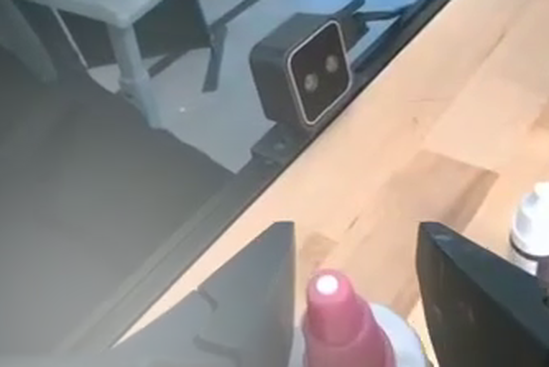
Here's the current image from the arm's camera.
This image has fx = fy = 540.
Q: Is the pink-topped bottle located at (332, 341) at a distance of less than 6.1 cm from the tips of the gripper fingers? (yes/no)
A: yes
